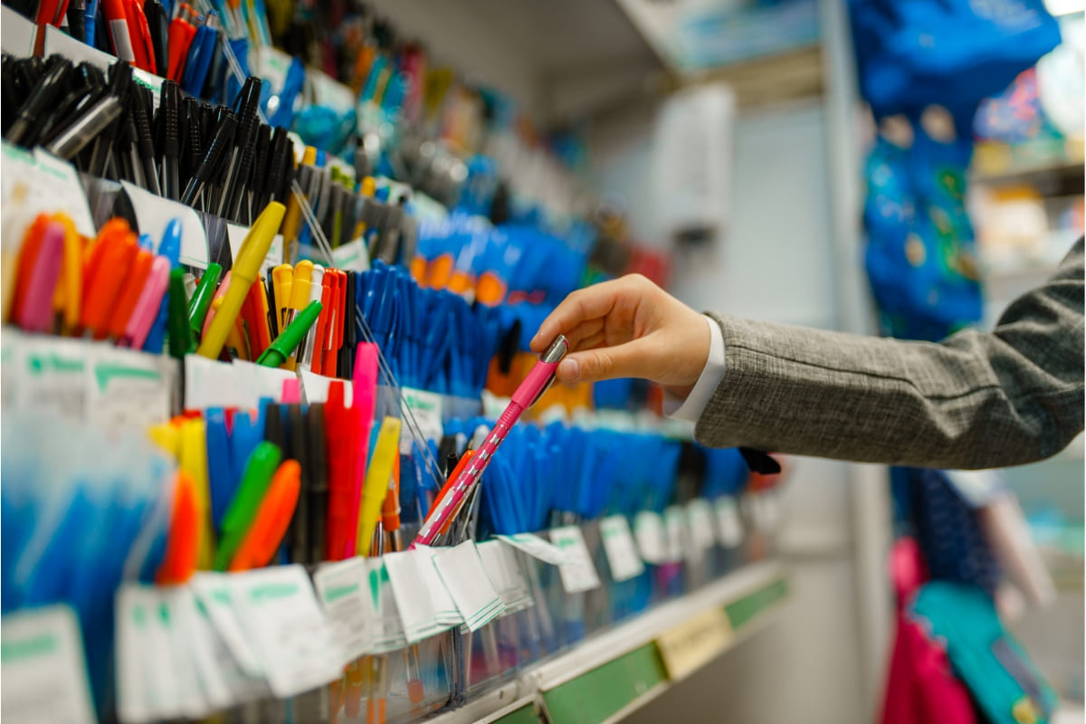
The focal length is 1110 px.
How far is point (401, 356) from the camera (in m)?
0.70
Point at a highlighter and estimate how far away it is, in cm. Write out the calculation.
Location: (242, 278)
Edge pixels: (206, 357), (277, 202)
Apparent size = sqrt((277 - 206)**2 + (357 - 202)**2) = 170 px
Real size ~ 8.8 cm
Distance from the camera = focal length * real size / apparent size = 1110 * 8.8 / 170 = 57.5 cm
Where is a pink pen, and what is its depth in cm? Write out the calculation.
Location: (365, 426)
Edge pixels: (352, 555), (367, 342)
Apparent size = sqrt((367 - 352)**2 + (555 - 342)**2) = 214 px
Real size ~ 11.0 cm
Distance from the camera = focal length * real size / apparent size = 1110 * 11.0 / 214 = 57.1 cm
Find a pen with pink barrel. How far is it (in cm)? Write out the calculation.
Location: (493, 441)
Edge pixels: (413, 547), (565, 338)
Apparent size = sqrt((565 - 413)**2 + (547 - 338)**2) = 258 px
Real size ~ 15.0 cm
Distance from the camera = focal length * real size / apparent size = 1110 * 15.0 / 258 = 64.5 cm
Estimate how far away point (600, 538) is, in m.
0.81
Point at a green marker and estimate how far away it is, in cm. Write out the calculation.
Location: (246, 500)
Edge pixels: (216, 570), (271, 442)
Apparent size = sqrt((271 - 216)**2 + (570 - 442)**2) = 139 px
Real size ~ 6.1 cm
Distance from the camera = focal length * real size / apparent size = 1110 * 6.1 / 139 = 48.7 cm
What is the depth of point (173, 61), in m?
0.68
